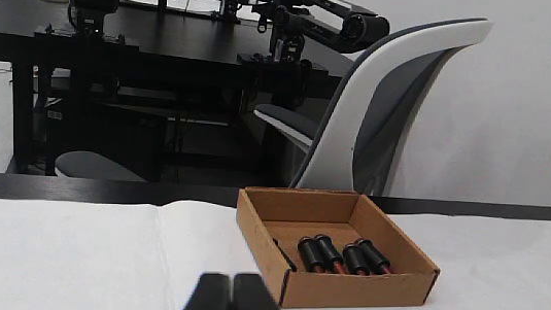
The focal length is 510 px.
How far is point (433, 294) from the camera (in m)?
0.506
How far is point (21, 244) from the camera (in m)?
0.463
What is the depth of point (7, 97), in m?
2.681
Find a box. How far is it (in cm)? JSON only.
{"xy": [283, 215], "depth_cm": 58.6}
